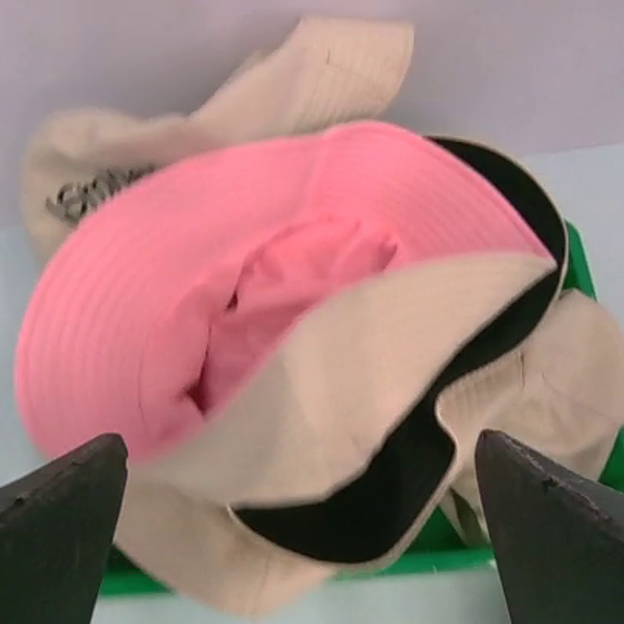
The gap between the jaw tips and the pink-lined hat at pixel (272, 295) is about 23.2 centimeters.
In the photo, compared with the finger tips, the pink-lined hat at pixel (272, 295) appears higher.
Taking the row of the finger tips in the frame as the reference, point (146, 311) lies above it.
